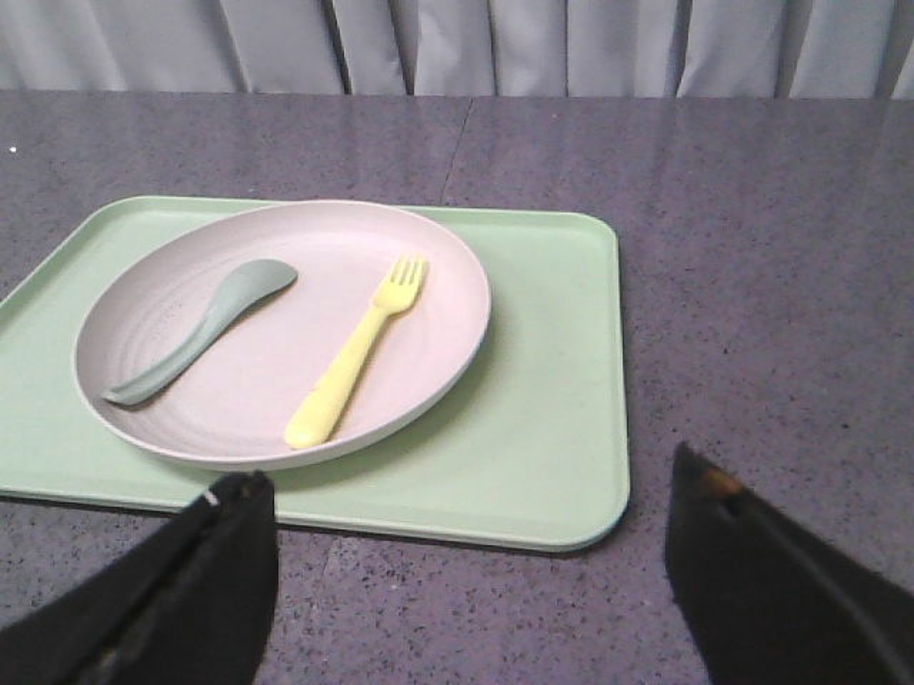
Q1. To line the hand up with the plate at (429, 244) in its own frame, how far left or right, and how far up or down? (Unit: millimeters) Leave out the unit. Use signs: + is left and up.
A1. (20, -37)

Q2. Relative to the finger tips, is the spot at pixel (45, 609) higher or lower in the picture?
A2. lower

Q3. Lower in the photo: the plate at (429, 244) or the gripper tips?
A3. the gripper tips

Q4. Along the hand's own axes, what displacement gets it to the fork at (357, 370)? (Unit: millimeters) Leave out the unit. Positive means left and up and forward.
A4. (56, -84, 248)

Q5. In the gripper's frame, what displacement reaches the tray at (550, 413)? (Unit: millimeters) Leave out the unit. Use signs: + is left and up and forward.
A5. (-45, -96, 221)

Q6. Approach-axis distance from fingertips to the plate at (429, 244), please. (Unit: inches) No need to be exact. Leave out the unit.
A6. 13

